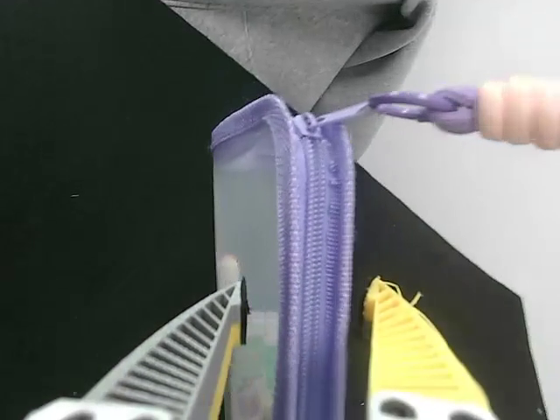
- Euclidean the point at (383, 17)–the point at (110, 184) (cm): 32
- Distance (the point at (178, 361), the point at (185, 29)) (cm): 34
- the point at (178, 361) depth from viewpoint (cm): 9
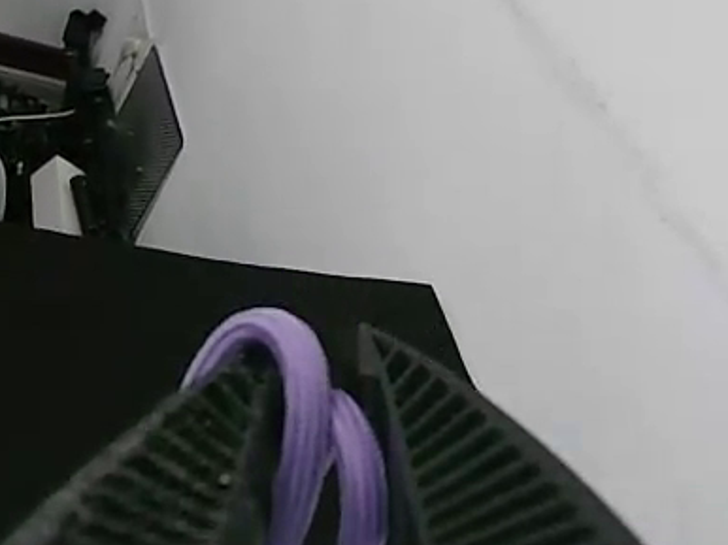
- Euclidean the point at (312, 78)–the point at (163, 479) (cm): 78
- Distance (the point at (321, 57), the point at (83, 240)) (cm): 35
- the point at (312, 78) depth from viewpoint (cm): 85
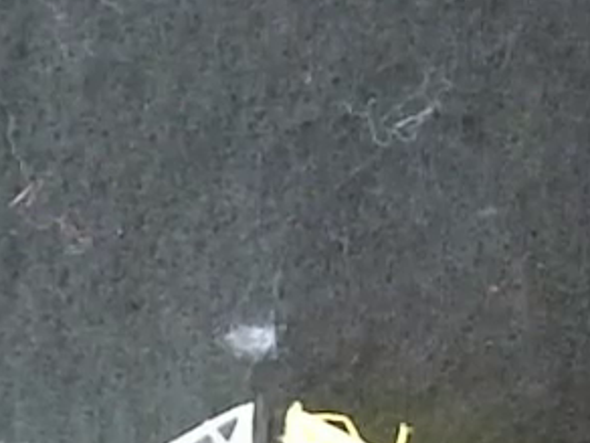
- Euclidean the point at (429, 274)–the point at (95, 328) (cm): 5
- Distance (the point at (285, 197), the point at (431, 401)) (cm): 4
- the point at (431, 401) depth from viewpoint (cm): 14
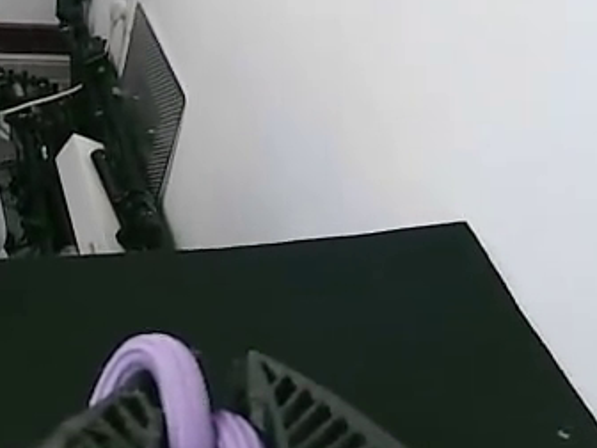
- Euclidean the point at (475, 408)–the point at (539, 185) (cm): 15
- Distance (the point at (473, 50), the point at (297, 15)) (cm): 26
- the point at (192, 315) depth from viewpoint (cm): 47
